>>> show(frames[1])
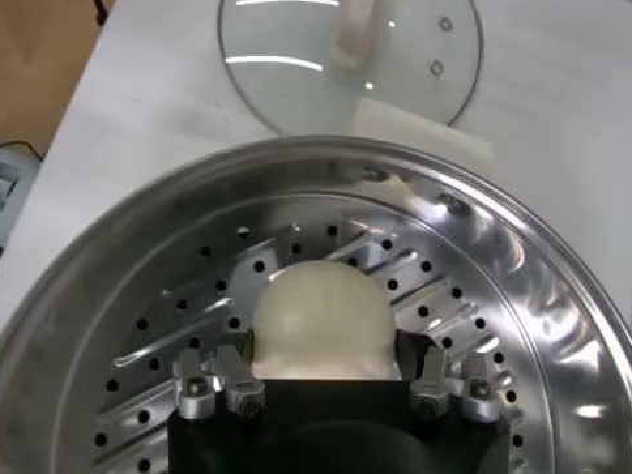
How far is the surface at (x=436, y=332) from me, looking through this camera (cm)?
The depth is 25.8 centimeters.
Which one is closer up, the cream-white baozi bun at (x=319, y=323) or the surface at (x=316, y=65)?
Looks like the cream-white baozi bun at (x=319, y=323).
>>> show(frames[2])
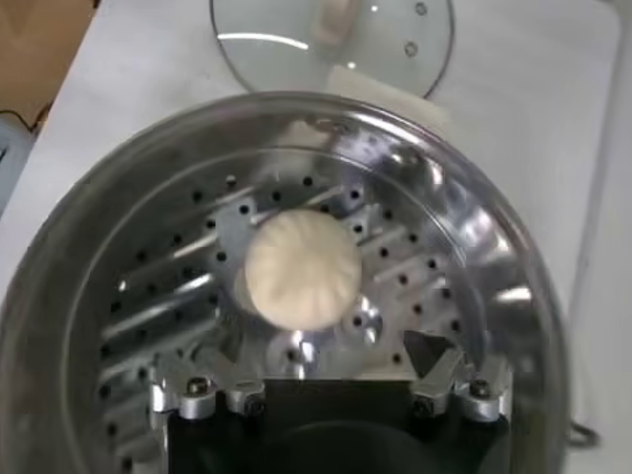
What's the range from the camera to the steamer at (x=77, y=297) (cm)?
26.4 centimeters.
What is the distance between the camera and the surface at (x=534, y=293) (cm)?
Maybe 24.1 centimeters.
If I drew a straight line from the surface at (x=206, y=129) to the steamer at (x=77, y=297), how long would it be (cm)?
roughly 13.5 centimeters
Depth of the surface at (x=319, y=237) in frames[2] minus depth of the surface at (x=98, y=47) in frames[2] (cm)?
-19.6 centimeters.
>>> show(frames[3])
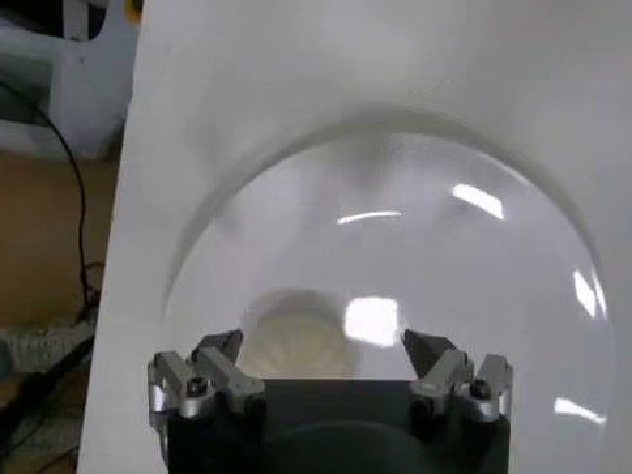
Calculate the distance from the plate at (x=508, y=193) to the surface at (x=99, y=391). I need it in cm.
Looks like 32.7 centimeters.
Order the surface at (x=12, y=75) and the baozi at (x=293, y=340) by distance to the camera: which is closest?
Looks like the baozi at (x=293, y=340).
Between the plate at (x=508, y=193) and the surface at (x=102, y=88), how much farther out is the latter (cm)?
It's 48.3 centimeters farther away.
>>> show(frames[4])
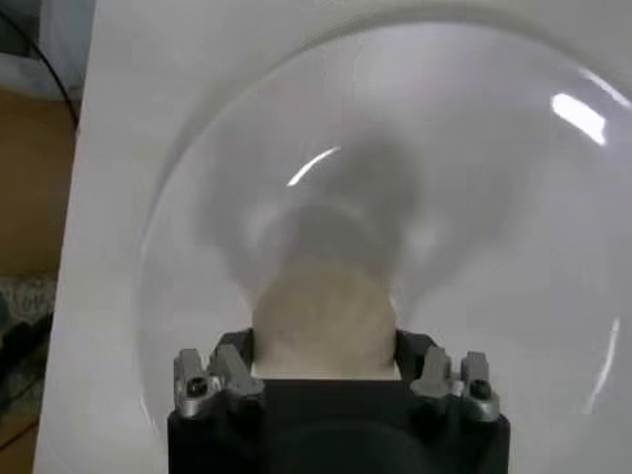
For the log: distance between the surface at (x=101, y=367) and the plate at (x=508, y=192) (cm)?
About 26.2 centimeters.
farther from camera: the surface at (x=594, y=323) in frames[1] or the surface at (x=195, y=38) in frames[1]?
The more distant is the surface at (x=195, y=38) in frames[1].
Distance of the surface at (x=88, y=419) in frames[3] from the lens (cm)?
The camera is 30.9 centimeters from the surface at (x=88, y=419) in frames[3].
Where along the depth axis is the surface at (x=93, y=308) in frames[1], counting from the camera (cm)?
The camera is 22.4 centimeters from the surface at (x=93, y=308) in frames[1].
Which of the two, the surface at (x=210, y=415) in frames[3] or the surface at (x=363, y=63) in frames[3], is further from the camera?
The surface at (x=363, y=63) in frames[3] is the farther one.
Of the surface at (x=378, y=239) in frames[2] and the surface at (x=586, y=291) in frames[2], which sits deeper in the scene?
Farther: the surface at (x=586, y=291) in frames[2]
